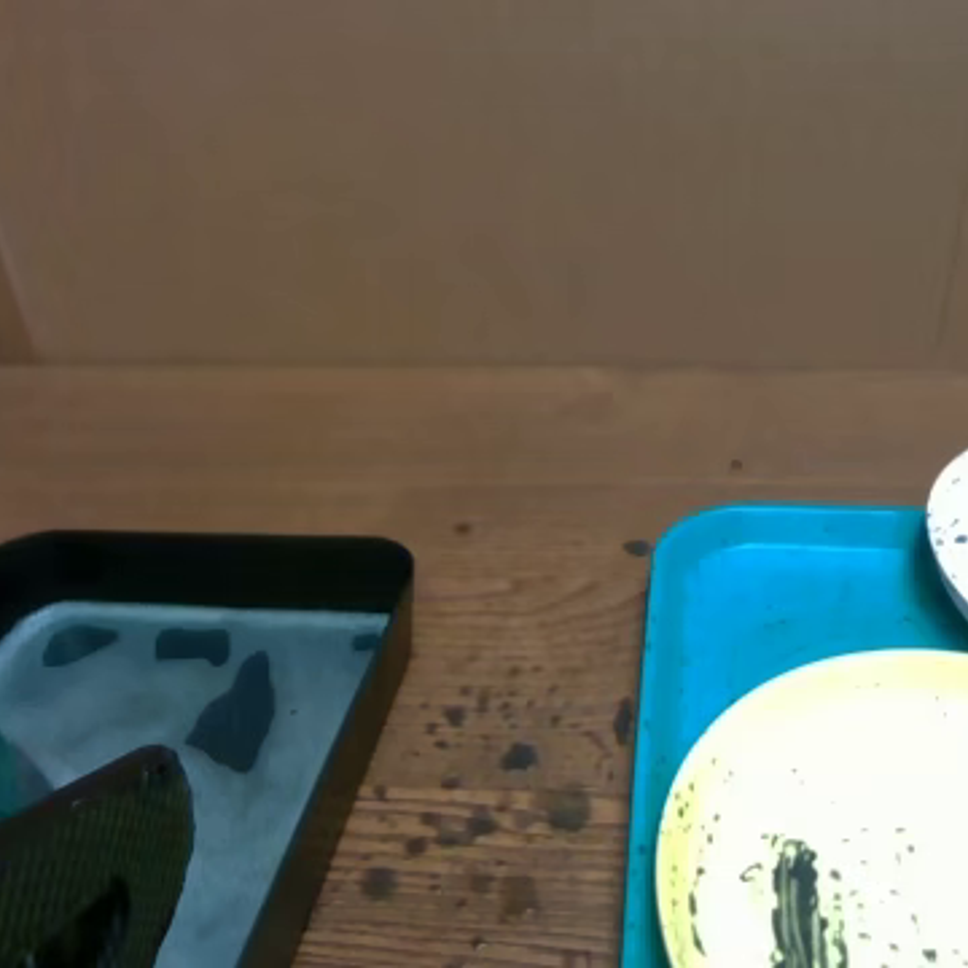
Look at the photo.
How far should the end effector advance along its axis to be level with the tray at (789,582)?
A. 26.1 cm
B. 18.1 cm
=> A.
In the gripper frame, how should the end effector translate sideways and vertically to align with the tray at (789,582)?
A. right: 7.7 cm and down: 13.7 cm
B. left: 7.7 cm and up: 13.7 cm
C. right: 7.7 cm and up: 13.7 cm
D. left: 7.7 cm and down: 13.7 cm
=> A.
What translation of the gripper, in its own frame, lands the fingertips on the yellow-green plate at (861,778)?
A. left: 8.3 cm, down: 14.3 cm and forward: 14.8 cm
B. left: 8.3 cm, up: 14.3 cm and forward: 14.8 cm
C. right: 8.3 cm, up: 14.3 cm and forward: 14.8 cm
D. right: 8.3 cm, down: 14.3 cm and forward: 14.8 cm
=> D.
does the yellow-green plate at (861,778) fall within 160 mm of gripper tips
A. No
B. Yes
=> A.
